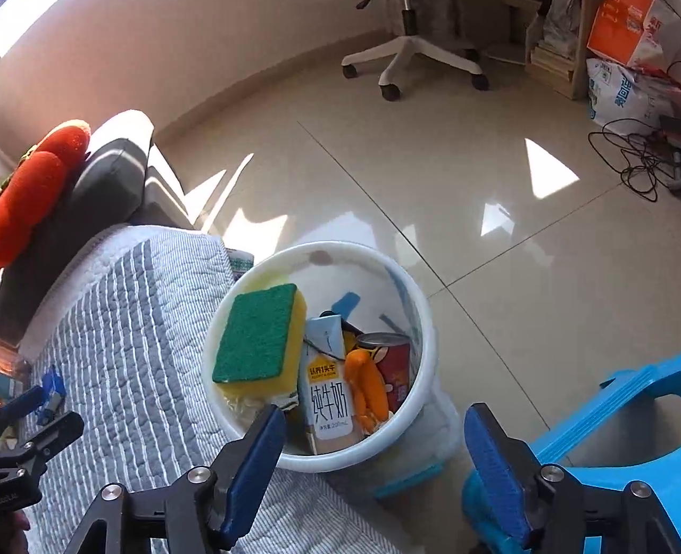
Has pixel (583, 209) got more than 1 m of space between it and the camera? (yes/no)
no

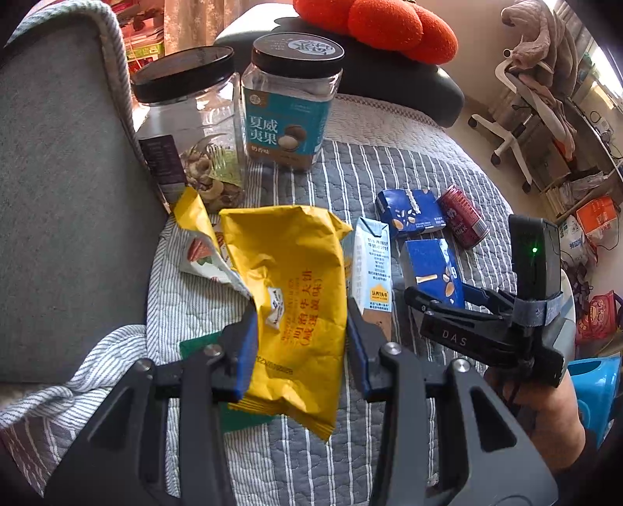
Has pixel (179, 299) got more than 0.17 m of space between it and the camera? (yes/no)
yes

